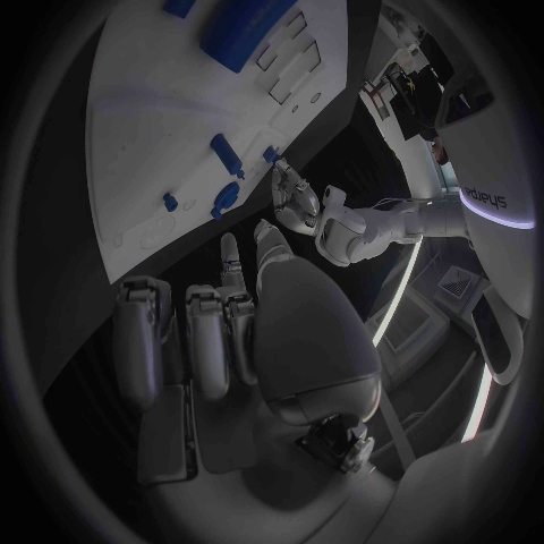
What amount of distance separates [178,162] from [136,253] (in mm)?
143

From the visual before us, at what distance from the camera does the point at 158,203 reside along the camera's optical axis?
0.436 feet

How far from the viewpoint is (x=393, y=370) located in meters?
1.538

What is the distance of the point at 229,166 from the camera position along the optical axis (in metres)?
0.136

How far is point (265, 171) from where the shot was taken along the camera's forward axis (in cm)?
37.7

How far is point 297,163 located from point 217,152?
52.9 centimetres

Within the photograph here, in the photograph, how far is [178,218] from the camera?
0.217 metres

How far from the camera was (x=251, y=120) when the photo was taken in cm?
16.0

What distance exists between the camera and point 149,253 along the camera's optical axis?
0.211 meters

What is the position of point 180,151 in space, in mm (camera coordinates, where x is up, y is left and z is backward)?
(87, 79, -107)

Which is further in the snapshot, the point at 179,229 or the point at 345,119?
the point at 345,119

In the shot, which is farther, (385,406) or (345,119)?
(385,406)

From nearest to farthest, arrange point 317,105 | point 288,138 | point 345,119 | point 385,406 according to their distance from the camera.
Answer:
point 317,105
point 288,138
point 345,119
point 385,406

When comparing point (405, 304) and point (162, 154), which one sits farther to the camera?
point (405, 304)

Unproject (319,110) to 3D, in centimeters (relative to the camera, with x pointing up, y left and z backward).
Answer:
(27.9, -10.9, -24.8)

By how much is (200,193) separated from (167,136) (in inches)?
5.11

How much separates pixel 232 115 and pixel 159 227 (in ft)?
0.529

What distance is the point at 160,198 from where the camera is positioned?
131 mm

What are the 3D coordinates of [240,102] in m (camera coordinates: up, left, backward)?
(0.140, 0.029, -0.119)

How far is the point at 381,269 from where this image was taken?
1.151m

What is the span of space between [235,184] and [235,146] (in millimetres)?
95

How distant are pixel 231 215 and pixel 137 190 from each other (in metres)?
0.388

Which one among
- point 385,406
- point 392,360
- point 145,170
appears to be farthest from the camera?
point 392,360
